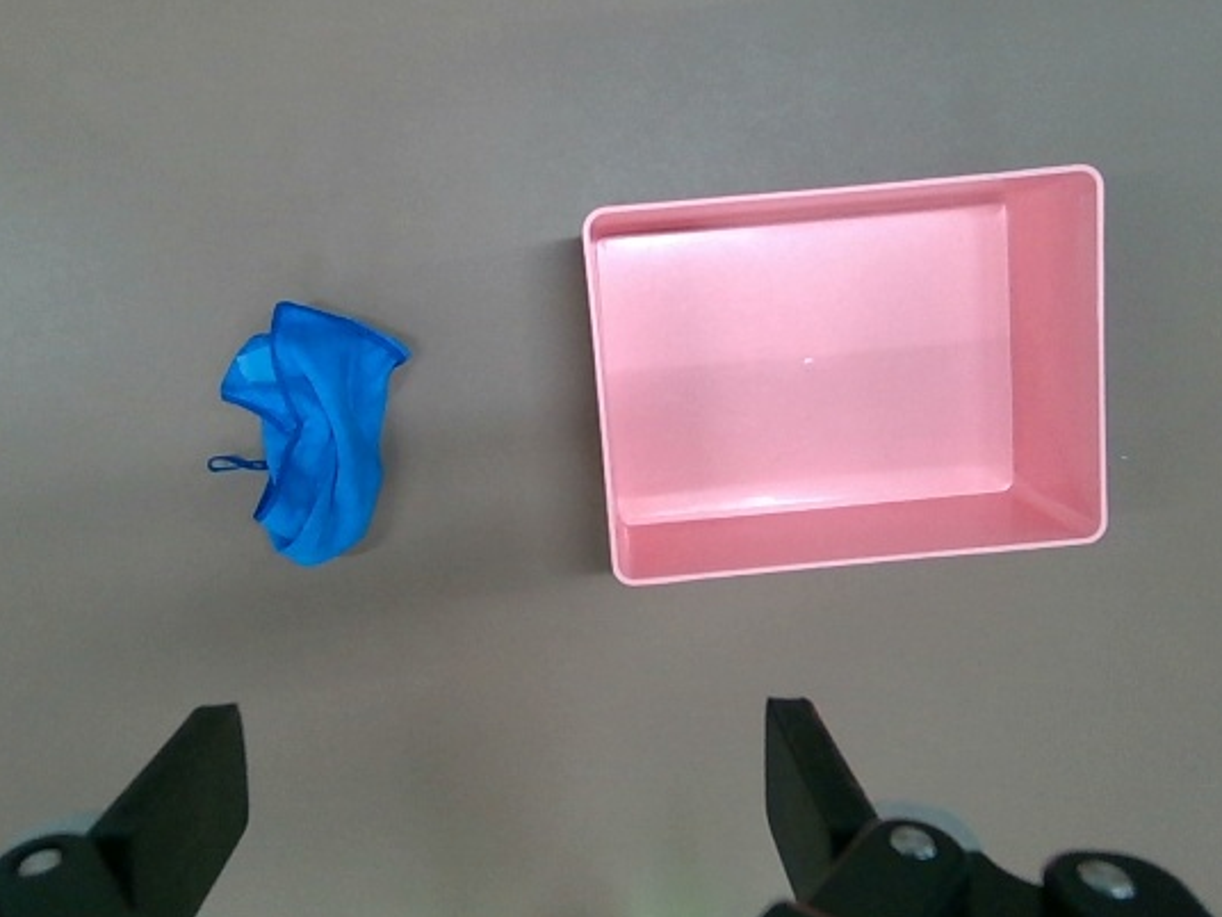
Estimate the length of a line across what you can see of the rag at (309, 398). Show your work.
True size ≈ 17.5 cm
Edges: (277, 550), (327, 313)
Size in the image = √((327 − 277)² + (550 − 313)²) = 242 px
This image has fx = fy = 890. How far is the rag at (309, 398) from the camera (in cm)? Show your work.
Distance from the camera = focal length × true size / size in the image = 890 × 17.5 / 242 = 64.4 cm
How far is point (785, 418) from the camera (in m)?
0.658
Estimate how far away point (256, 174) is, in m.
0.640
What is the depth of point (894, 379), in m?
0.654
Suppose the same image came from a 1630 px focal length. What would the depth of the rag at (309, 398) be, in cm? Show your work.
Distance from the camera = focal length × true size / size in the image = 1630 × 17.5 / 242 = 117.9 cm
